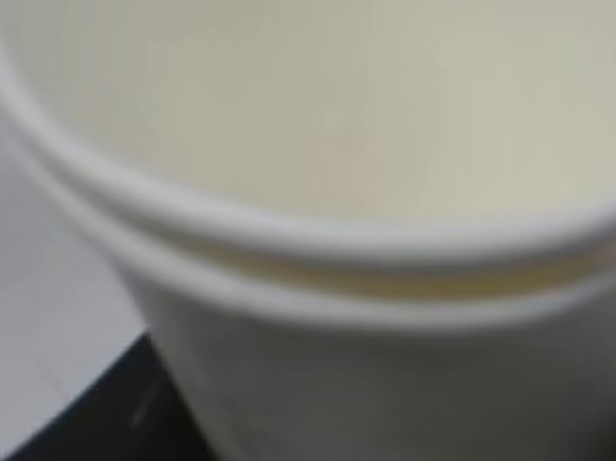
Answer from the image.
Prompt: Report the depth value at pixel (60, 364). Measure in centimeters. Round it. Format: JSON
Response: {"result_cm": 20}

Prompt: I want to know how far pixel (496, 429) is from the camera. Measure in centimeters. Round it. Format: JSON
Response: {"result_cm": 8}

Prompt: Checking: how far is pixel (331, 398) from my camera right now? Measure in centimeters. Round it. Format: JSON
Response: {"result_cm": 8}

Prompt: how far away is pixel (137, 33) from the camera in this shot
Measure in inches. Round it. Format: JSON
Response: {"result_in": 4}

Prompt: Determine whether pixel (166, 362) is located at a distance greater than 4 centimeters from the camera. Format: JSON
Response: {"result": true}

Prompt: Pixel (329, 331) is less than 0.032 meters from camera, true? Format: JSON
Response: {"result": false}

